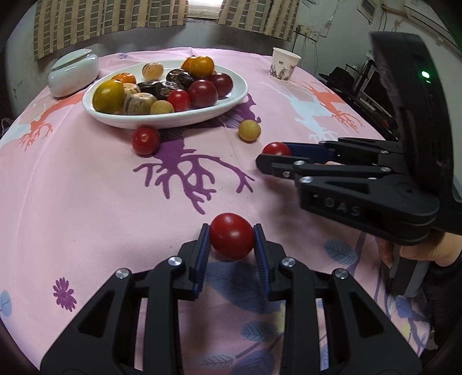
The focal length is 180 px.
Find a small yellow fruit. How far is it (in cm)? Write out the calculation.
Location: (249, 130)
Edges: (238, 125), (259, 136)
Apparent span = sqrt((259 - 238)^2 + (136 - 125)^2) = 24 px
True span ≈ 2.6 cm
Depth = focal length * true span / apparent span = 180 * 2.6 / 24 = 19.5 cm
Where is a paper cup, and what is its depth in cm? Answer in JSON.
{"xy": [284, 64], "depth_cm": 33.7}
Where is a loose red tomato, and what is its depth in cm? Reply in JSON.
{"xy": [145, 140], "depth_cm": 15.0}
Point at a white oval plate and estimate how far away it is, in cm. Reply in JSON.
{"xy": [173, 123], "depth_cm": 16.5}
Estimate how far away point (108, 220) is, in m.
0.115
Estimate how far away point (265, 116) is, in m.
0.251
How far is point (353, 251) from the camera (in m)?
0.137
